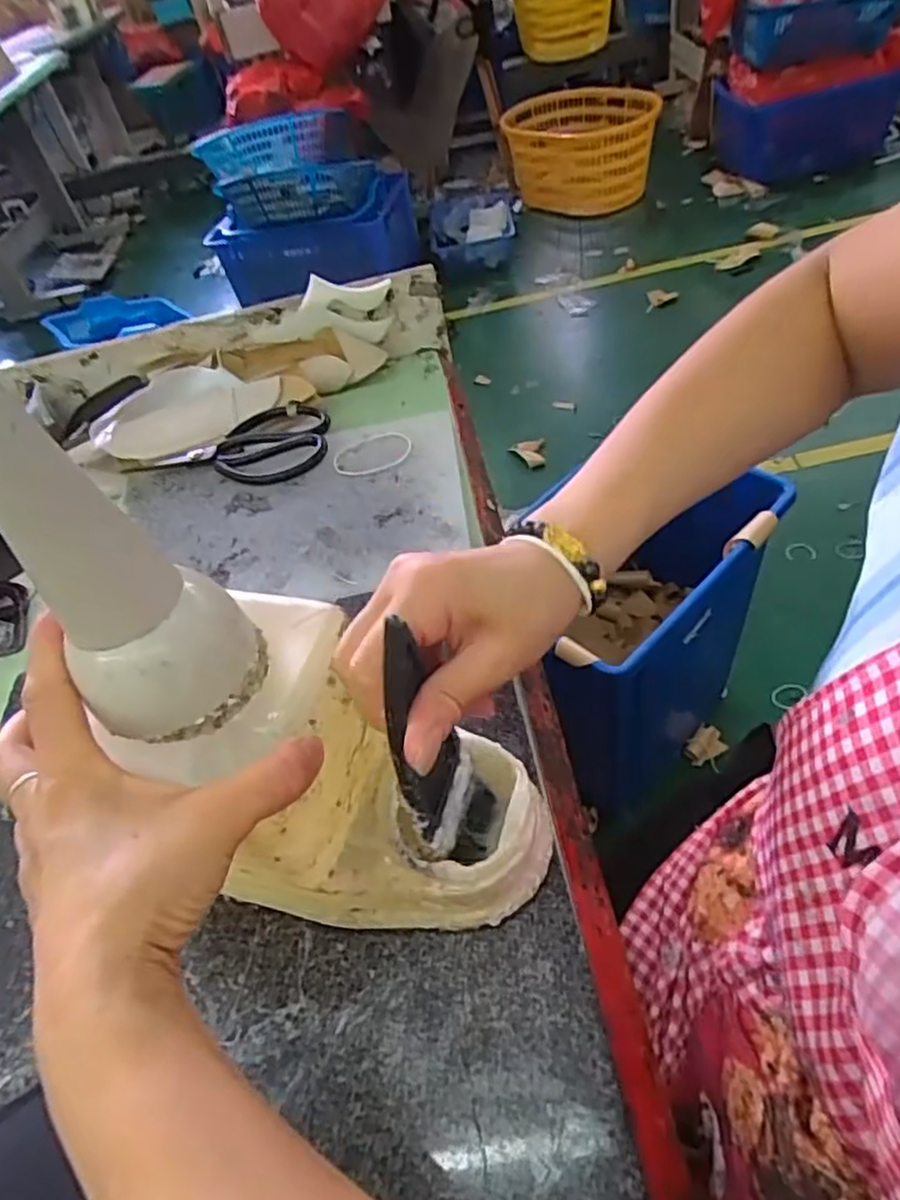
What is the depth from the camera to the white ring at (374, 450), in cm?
58.7
